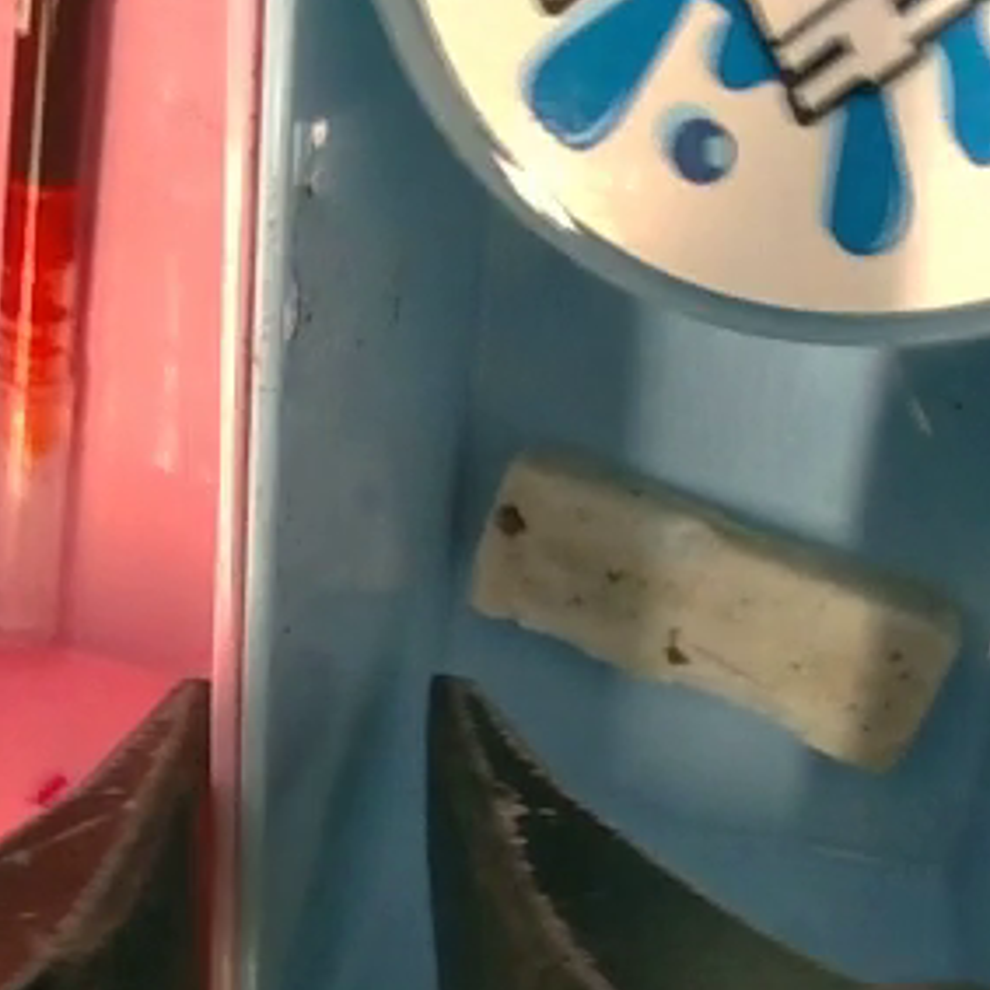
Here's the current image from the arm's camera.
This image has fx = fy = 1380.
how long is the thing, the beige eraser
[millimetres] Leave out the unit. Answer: 58
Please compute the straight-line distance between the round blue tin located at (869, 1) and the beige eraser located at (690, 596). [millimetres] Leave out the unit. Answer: 97
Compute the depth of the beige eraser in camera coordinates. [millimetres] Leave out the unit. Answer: 171
